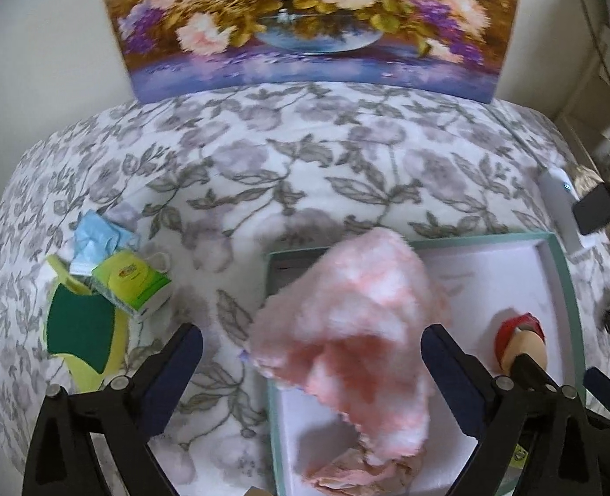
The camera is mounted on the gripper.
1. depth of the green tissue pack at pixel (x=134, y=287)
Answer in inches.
7.3 in
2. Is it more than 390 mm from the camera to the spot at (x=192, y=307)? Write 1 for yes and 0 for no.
0
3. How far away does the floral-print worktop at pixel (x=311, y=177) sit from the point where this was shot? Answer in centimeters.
25.9 cm
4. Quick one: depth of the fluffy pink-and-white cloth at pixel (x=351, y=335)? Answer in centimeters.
12.4 cm
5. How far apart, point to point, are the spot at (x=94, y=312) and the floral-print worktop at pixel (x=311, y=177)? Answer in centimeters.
24.3 cm
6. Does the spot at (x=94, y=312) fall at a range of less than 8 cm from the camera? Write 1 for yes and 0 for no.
0
